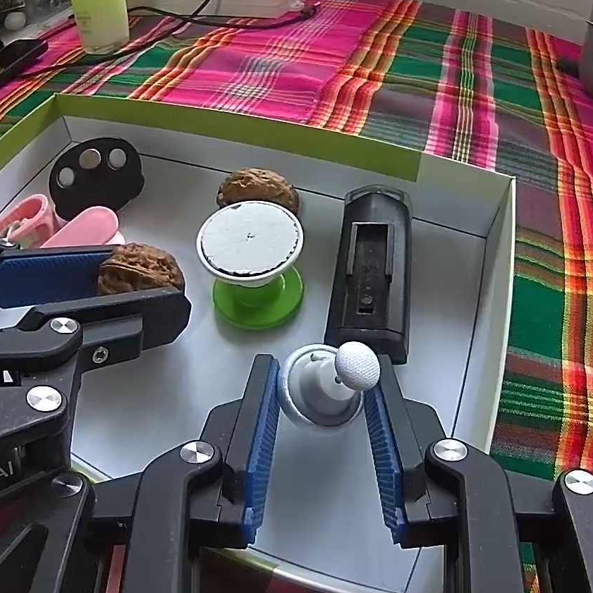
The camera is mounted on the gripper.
straight-line distance the brown nut @ column 247, row 182 to the white round cap @ column 357, row 364:
8.5 cm
required jaw opening for the white round cap @ column 357, row 364:
1.0 cm
farther item, the brown nut @ column 247, row 182 vs the white round cap @ column 357, row 364:
The brown nut
